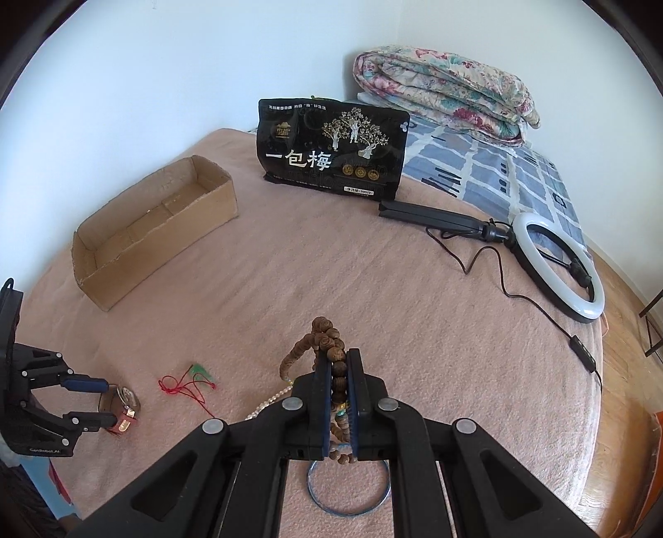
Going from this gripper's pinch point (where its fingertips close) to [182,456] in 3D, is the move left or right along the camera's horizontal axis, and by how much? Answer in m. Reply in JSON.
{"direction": "left", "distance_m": 0.043}

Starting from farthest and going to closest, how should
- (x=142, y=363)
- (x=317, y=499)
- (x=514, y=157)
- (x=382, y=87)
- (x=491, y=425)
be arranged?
(x=382, y=87) > (x=514, y=157) > (x=142, y=363) > (x=491, y=425) > (x=317, y=499)

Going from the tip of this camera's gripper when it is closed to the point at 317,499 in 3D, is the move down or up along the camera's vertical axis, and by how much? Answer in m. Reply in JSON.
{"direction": "down", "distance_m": 0.138}

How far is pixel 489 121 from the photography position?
666mm

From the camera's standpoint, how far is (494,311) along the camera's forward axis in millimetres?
273

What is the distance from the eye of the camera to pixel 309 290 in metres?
0.28

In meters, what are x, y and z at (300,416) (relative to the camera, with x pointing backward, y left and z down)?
(-0.072, 0.010, 0.041)

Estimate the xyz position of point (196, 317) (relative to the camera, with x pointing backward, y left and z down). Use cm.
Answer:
(-25.1, 15.1, 3.4)

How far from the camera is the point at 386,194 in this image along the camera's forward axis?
0.37 meters

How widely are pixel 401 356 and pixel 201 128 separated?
2.288ft

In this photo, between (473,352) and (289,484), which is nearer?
(289,484)

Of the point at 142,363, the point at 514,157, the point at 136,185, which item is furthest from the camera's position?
the point at 514,157

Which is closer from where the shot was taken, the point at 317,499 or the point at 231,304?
the point at 317,499

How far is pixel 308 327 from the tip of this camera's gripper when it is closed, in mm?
126

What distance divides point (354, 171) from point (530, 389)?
0.38 m

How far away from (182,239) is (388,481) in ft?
1.18

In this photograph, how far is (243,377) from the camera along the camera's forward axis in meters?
0.22

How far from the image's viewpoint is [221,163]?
0.46 meters

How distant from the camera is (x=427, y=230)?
0.35 m

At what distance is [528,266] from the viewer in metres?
0.31

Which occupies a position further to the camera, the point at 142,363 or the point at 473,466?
the point at 142,363

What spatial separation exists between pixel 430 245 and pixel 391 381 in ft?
0.66

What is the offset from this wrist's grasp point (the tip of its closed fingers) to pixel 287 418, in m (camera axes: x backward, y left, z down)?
(0.060, 0.015, 0.004)

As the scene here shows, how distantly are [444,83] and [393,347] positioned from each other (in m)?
0.98

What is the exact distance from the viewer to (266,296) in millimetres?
273

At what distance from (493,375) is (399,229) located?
0.760ft

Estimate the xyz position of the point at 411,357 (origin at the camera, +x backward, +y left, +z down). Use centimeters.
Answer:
(-23.7, -7.7, 7.0)
